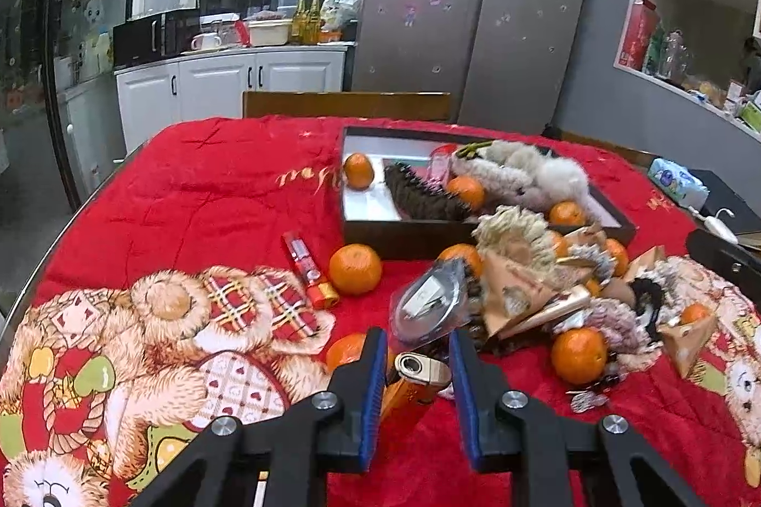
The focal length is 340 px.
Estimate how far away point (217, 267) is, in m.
0.231
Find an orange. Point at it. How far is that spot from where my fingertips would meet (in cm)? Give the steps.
Where the fingertips would meet: pixel (416, 336), depth ≈ 13.1 cm
Orange: pixel (356, 266), depth ≈ 23.1 cm
Forward = object depth - fingertip depth = 23.1 - 13.1 = 10.0 cm
Right of the fingertips ≈ -4.2 cm
Down from the fingertips ≈ -2.2 cm
Straight-line distance = √(forward² + right² + down²) = √(10.0² + (-4.2)² + (-2.2)²) = 11.1 cm
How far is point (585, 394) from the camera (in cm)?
19.2
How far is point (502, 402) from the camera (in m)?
0.075
